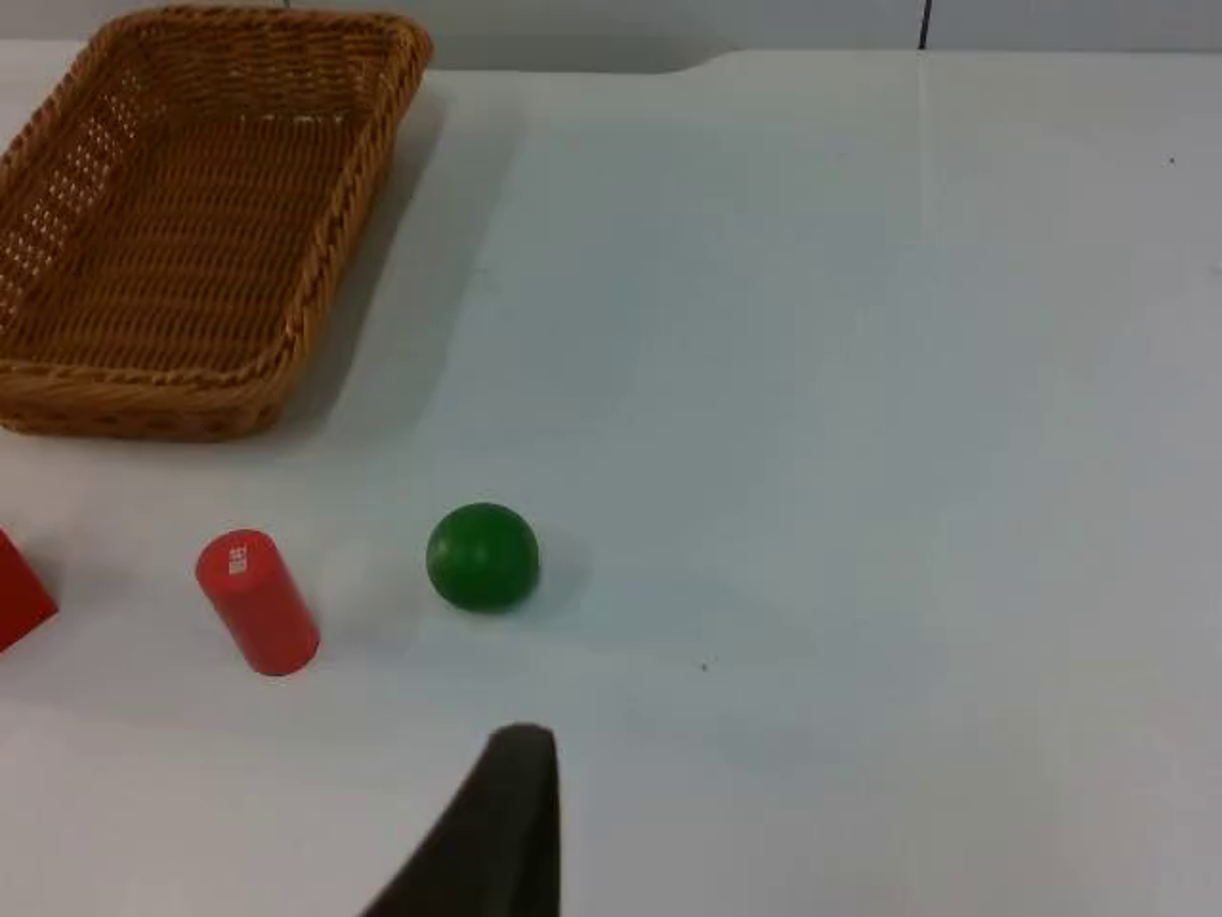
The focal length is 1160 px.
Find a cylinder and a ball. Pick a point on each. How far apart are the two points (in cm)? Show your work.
Cylinder: pixel (258, 602), depth ~ 41.5 cm
Ball: pixel (480, 558), depth ~ 43.9 cm
Difference in the image plane ~ 7.7 cm
Depth difference = 43.9 - 41.5 = 2.4 cm
Straight-line distance = sqrt(difference in the image plane**2 + depth difference**2) = sqrt(7.7**2 + 2.4**2) = 8.1 cm
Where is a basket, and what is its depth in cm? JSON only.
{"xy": [191, 213], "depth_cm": 63.0}
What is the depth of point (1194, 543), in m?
0.468
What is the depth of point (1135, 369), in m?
0.530
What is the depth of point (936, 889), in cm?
38.6
